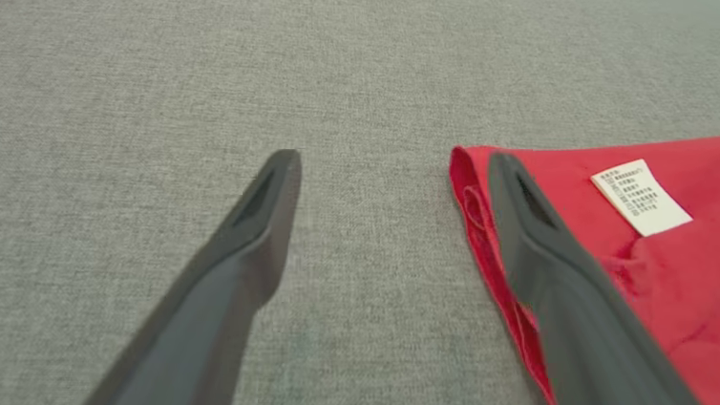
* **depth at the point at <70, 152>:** 17.5 cm
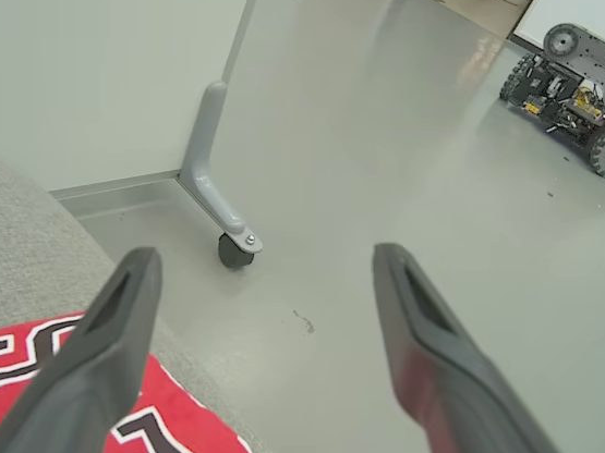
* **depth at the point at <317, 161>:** 135.0 cm
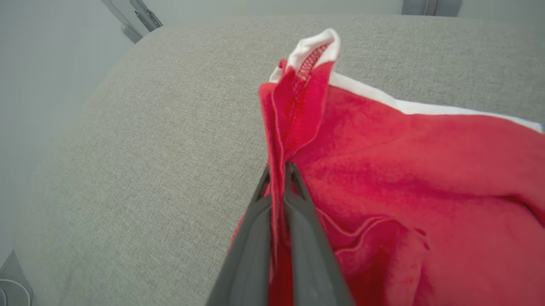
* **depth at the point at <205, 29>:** 34.3 cm
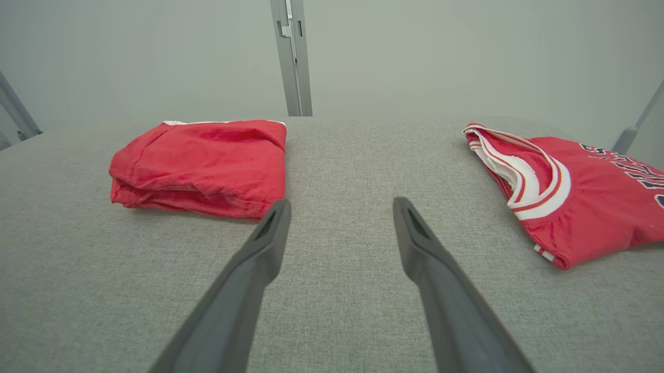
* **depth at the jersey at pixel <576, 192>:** 23.1 cm
